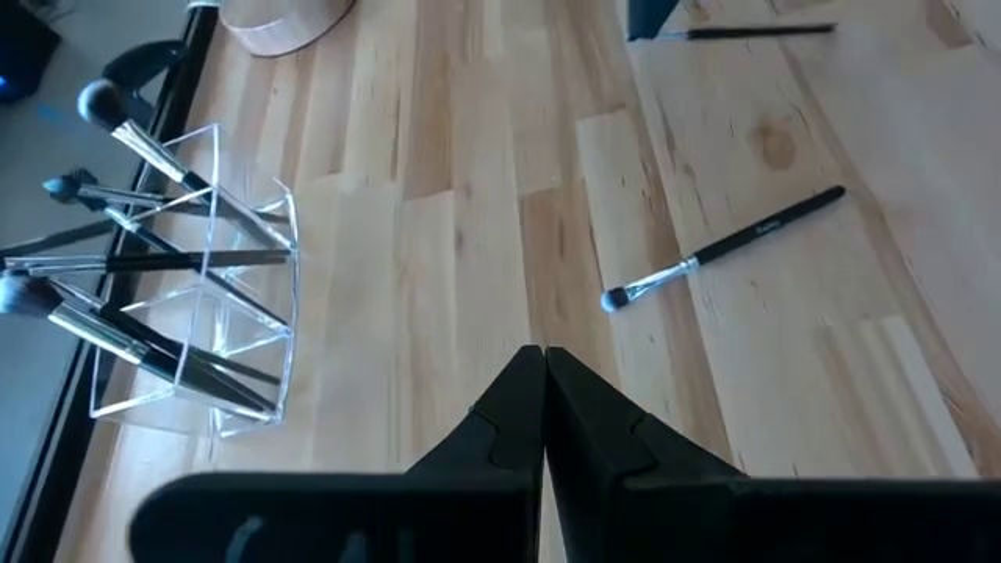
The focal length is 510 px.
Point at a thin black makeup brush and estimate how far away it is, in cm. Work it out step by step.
Pixel: (617, 297)
Endpoints: (602, 305), (841, 186)
Size in the image = √((841 − 602)² + (305 − 186)²) = 267 px
Physical size ≈ 13.8 cm
Distance from the camera = focal length × physical size / size in the image = 510 × 13.8 / 267 = 26.4 cm
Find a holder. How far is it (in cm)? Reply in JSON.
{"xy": [227, 299], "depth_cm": 29.4}
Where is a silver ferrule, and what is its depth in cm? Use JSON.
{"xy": [74, 319], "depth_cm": 25.4}
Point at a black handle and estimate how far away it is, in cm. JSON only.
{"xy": [829, 196], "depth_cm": 26.0}
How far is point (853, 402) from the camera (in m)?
0.220
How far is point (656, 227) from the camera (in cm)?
28.6
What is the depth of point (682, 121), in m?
0.311
